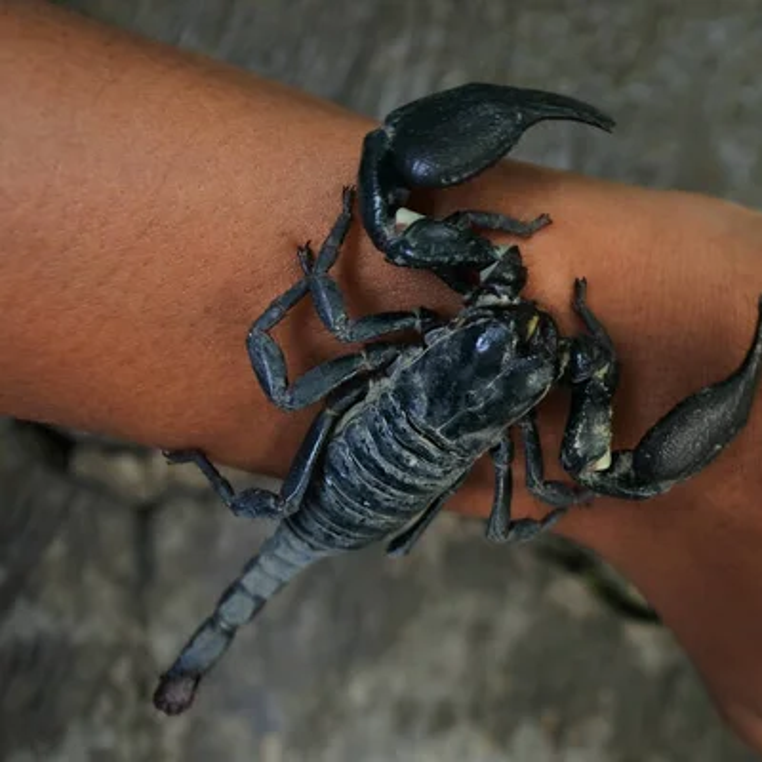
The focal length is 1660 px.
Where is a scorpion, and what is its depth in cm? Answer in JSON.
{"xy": [444, 378], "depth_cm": 25.6}
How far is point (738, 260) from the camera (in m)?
0.279
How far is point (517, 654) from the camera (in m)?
0.358
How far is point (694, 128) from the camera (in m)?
0.377
